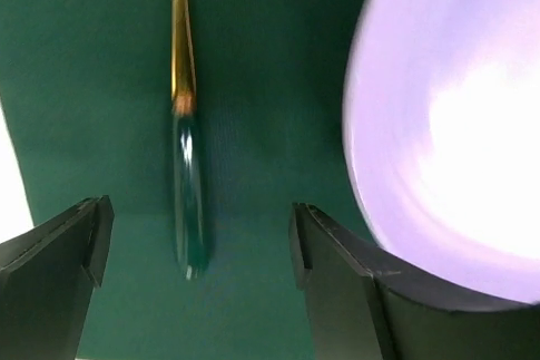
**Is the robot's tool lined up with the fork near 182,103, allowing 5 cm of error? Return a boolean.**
true

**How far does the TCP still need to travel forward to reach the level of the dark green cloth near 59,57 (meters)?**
0.039 m

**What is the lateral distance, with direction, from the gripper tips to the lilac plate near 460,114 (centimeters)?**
right by 8.6 cm

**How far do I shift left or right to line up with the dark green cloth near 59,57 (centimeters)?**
left by 4.7 cm

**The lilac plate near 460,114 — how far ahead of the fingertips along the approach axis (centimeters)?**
2.1 cm

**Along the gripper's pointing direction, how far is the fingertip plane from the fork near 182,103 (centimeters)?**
2.8 cm

